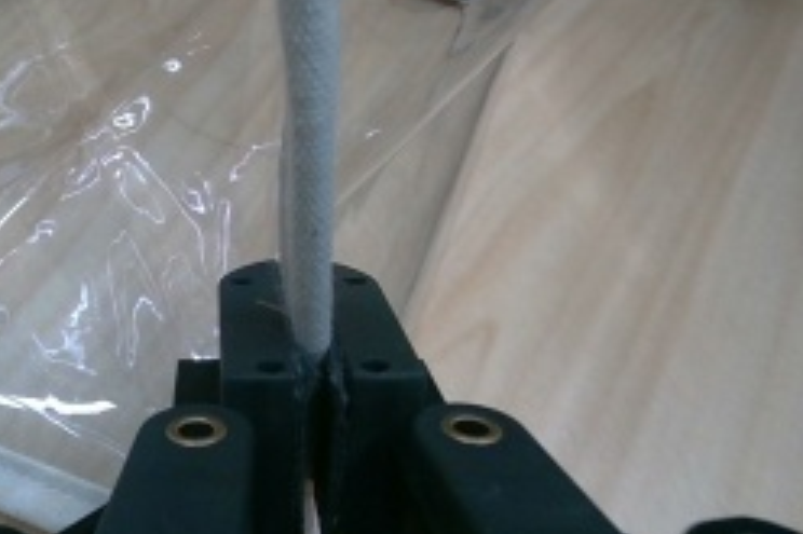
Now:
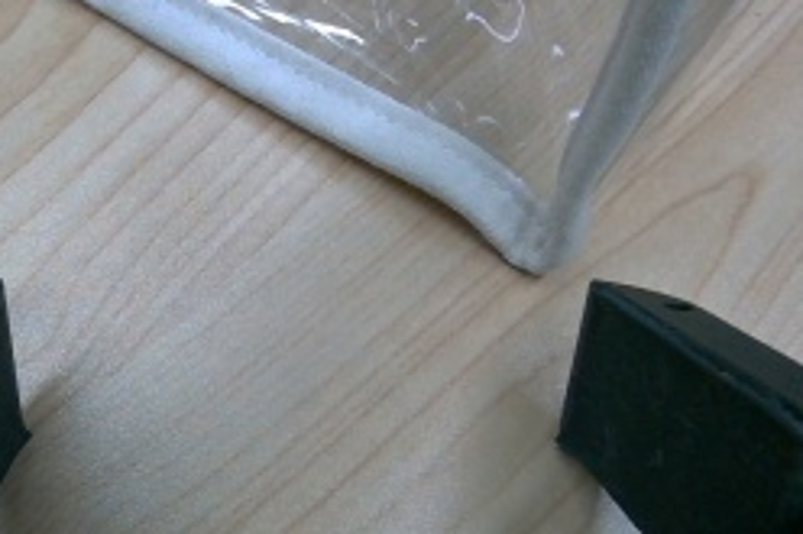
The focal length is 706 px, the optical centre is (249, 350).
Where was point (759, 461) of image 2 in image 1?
on the gripper
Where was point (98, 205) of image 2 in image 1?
[33, 384]
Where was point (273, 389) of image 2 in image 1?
hidden
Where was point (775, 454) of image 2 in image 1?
on the gripper
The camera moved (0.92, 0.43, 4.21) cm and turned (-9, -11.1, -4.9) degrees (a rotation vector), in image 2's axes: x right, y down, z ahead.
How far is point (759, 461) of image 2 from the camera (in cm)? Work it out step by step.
Same point in image 1: it moves with the camera, so can't triangulate
Depth by eye ≈ 6.2 cm
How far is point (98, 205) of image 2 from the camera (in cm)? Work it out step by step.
Same point in image 1: (33, 384)
Lens distortion: small
With the camera's turn undone = (33, 384) rotated by (9, 11.1, 4.9) degrees = (178, 261)
Shift in x = 178 - 98 = 80 px
Pixels from centre = 178 - 249 = -71 px
Depth = (focal length * move right - pixels from centre * move ahead) / shift = (706 * 0.92 - (-71) * 4.21) / 80 = (649.52 - (-298.91)) / 80 = 948.43 / 80 = 11.9 cm
